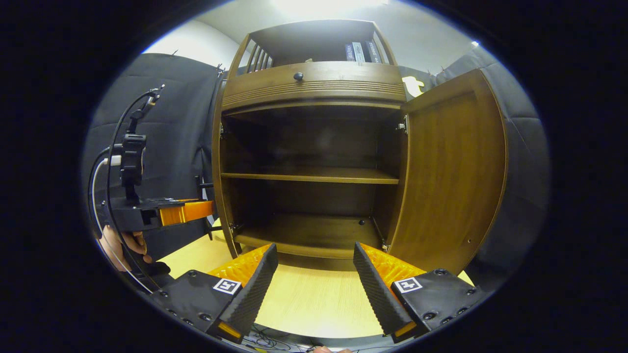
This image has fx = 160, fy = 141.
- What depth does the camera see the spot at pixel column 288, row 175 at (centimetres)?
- 40.6 centimetres
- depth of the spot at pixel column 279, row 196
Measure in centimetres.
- 80.3 centimetres
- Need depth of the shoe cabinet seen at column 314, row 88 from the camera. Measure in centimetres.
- 33.7 centimetres
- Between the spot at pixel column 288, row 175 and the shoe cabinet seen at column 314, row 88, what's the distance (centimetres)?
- 27.0 centimetres
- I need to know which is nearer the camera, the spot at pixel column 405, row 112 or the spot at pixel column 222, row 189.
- the spot at pixel column 405, row 112
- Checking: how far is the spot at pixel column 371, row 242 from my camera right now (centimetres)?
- 50.8 centimetres
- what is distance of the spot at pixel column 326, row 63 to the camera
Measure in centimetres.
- 31.9 centimetres
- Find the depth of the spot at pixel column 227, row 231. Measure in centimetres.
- 47.9 centimetres
